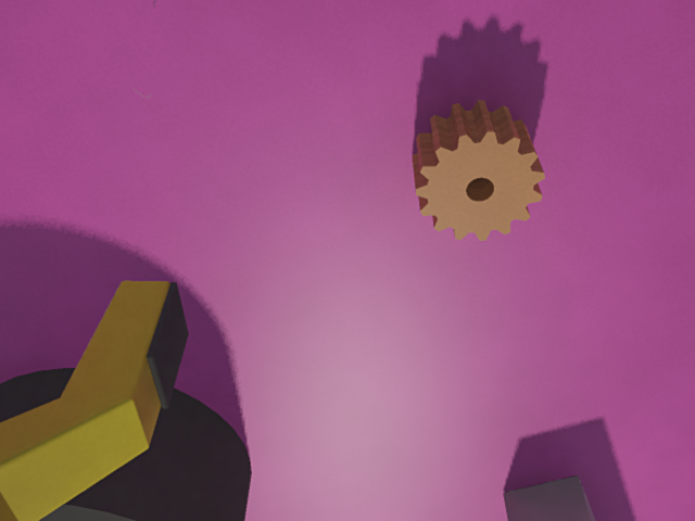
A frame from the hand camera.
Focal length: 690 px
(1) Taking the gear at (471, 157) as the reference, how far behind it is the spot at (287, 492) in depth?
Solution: About 111mm
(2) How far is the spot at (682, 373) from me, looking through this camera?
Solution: About 221mm
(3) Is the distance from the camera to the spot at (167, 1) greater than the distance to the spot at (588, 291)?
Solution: Nope
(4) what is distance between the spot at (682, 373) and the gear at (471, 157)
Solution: About 121mm
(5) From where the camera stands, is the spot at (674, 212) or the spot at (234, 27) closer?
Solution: The spot at (234, 27)
